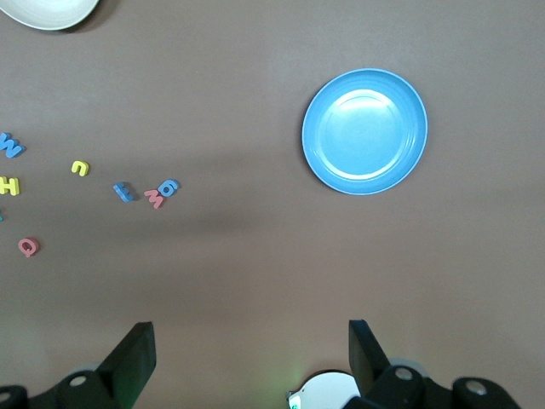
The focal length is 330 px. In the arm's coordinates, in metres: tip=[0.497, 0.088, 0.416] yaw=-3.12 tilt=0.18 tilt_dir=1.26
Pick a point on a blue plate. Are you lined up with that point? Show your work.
Blue plate: at (366, 121)
Going straight down, the gripper lands at: (279, 170)
Offset right in the picture ≈ 0.142 m
Offset up in the picture ≈ 0.081 m
Picture right, in the arm's axes = (cos(yaw), sin(yaw)) = (cos(-3.12), sin(-3.12)) = (-1.000, -0.022)
Picture up, in the arm's axes = (-sin(yaw), cos(yaw)) = (0.022, -1.000)
Move = offset right · picture right + offset up · picture up = 0.142 · (-1.000, -0.022) + 0.081 · (0.022, -1.000) = (-0.140, -0.084) m
Goal = tip + move = (0.497, 0.088) + (-0.140, -0.084) = (0.357, 0.004) m
Distance to move = √((-0.140)² + (-0.084)²) = 0.163 m
Lined up (within 0.02 m)? 0.163 ≥ 0.02, so no
